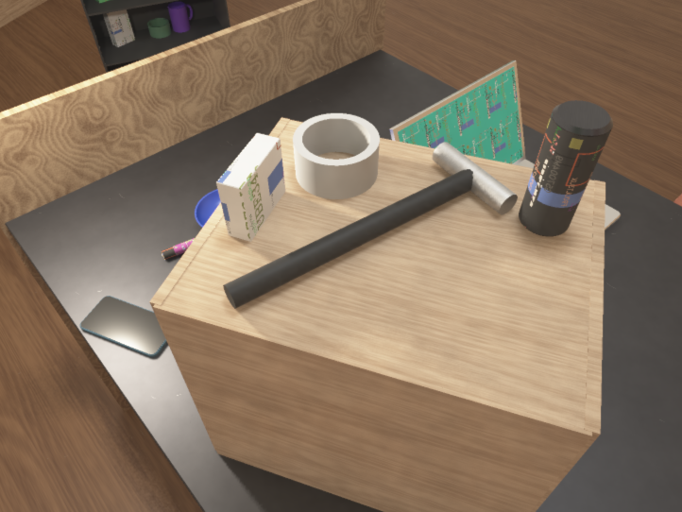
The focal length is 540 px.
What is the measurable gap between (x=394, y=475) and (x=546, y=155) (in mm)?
383

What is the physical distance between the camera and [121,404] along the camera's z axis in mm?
1650

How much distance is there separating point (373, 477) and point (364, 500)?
0.296 ft

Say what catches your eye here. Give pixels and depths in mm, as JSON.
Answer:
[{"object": "hammer", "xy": [376, 225], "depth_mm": 547}, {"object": "can", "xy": [564, 166], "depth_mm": 496}, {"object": "battery", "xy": [176, 249], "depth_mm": 1006}]

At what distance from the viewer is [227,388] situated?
59.1 centimetres

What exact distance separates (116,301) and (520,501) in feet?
2.322

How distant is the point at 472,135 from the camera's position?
1059 mm

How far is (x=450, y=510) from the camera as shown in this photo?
63.5cm

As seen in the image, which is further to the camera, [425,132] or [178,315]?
[425,132]

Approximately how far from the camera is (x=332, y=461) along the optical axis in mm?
644

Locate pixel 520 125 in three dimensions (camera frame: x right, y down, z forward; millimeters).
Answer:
(379, -277, 1144)

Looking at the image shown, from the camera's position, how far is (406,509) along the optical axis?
681mm

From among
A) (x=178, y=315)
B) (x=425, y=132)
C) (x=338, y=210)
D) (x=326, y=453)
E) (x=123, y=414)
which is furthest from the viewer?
(x=123, y=414)

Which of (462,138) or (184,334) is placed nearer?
(184,334)

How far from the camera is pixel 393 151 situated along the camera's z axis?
663mm

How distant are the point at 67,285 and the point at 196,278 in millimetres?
560

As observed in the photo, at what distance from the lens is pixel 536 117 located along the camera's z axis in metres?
2.723

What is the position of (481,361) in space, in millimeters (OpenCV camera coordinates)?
(121, 91, 468)
